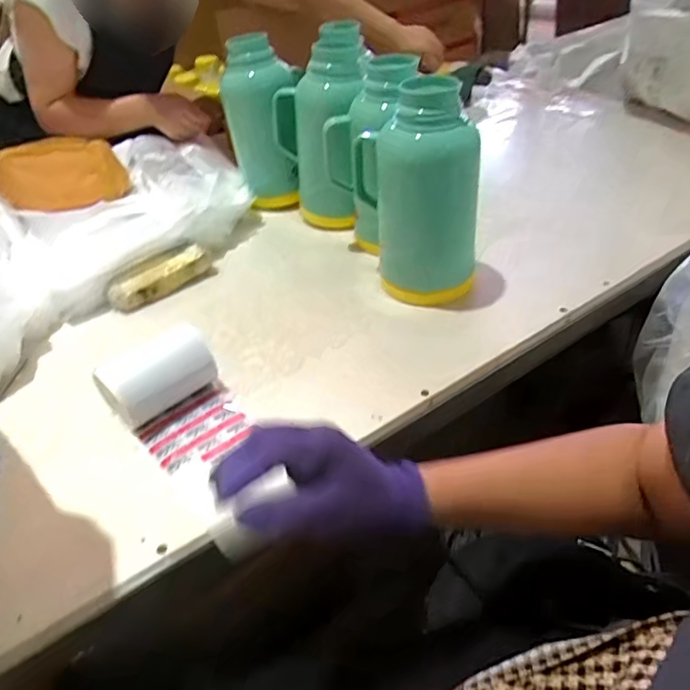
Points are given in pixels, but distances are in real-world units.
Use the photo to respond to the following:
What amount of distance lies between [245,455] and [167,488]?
0.208 metres

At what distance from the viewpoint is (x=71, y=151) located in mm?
869

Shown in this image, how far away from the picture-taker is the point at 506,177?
41.26 inches

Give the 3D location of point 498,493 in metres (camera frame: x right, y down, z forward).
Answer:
(0.115, 0.111, 0.412)

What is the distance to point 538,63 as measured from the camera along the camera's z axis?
140.1 centimetres

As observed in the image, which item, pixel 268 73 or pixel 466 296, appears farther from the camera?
pixel 268 73

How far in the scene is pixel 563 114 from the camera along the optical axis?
1198mm

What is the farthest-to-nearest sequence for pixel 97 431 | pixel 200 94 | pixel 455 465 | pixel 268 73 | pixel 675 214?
1. pixel 200 94
2. pixel 675 214
3. pixel 268 73
4. pixel 97 431
5. pixel 455 465

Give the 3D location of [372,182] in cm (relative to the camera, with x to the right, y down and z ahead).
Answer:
(3.7, -21.7, 73.1)

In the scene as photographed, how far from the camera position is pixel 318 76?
77.2cm

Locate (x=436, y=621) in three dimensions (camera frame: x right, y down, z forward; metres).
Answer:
(0.095, 0.285, 0.568)

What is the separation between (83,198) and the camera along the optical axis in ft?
3.070

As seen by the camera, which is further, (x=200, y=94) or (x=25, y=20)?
(x=200, y=94)

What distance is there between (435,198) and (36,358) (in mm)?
547

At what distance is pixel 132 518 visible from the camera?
529mm

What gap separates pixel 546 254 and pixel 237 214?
505mm

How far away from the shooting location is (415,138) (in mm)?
628

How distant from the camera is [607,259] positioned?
0.889m

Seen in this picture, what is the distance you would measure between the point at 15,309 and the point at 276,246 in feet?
1.231

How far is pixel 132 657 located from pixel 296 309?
484 millimetres

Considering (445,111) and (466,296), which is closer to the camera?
(445,111)

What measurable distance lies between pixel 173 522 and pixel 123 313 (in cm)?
36.1

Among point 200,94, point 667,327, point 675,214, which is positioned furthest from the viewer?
point 200,94
